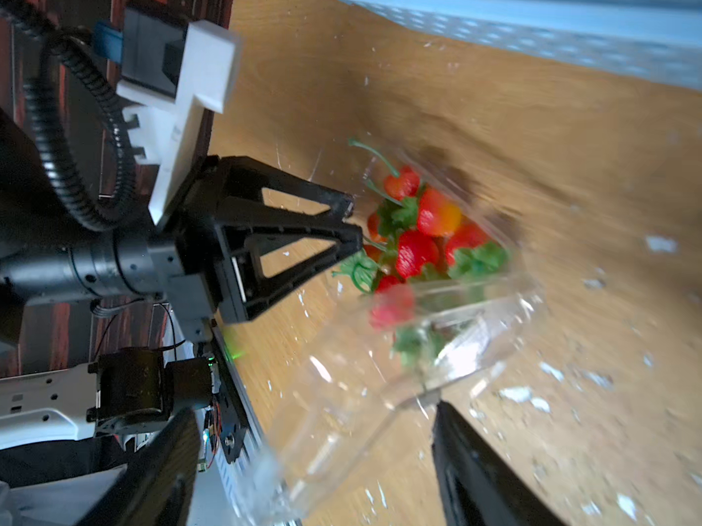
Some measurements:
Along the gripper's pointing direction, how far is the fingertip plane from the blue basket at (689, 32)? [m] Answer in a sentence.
The approach-axis offset between the TCP and the blue basket at (689, 32) is 0.006 m.
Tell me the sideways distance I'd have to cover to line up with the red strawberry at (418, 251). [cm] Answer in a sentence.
In the left-right direction, the red strawberry at (418, 251) is displaced from the claw by 5.8 cm to the right.
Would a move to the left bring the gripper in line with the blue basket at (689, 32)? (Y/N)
N.
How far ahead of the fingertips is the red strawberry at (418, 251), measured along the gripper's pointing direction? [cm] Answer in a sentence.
In the gripper's forward direction, the gap from the tips to the red strawberry at (418, 251) measures 8.8 cm.
